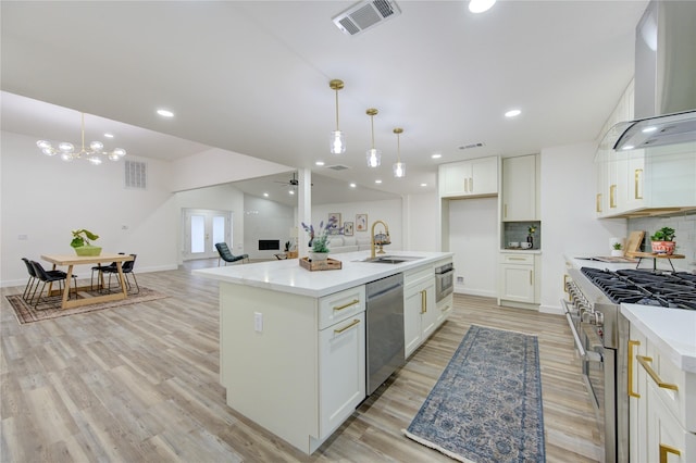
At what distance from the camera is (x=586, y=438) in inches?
64.4

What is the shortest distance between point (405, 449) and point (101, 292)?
637 centimetres

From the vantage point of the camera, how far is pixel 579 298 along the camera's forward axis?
6.16 ft

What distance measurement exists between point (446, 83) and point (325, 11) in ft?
4.02

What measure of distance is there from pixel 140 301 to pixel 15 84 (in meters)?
3.52

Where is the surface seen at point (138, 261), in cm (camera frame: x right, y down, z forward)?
(-598, 85, 780)

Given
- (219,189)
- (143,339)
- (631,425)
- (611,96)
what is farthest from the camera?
(219,189)

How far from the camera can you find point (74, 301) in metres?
4.46

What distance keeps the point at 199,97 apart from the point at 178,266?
774 cm

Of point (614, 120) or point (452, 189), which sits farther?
point (452, 189)

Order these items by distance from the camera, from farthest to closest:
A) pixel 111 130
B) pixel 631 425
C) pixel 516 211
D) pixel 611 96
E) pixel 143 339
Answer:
pixel 111 130
pixel 516 211
pixel 143 339
pixel 611 96
pixel 631 425

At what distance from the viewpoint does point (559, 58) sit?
6.47 ft

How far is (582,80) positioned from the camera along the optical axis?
227 cm

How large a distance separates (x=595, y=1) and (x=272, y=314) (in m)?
2.52

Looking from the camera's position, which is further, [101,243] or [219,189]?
[219,189]

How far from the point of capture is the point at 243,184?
10266mm

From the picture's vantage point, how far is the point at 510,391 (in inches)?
82.1

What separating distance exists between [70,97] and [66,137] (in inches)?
191

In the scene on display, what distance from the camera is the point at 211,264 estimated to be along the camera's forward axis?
30.6 feet

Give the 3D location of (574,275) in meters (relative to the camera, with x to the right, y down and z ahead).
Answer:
(1.84, 0.36, 2.22)

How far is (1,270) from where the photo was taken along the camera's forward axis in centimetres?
573

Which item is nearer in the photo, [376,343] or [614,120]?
[376,343]

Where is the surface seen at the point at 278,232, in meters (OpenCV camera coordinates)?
(-3.40, 0.03, 13.45)
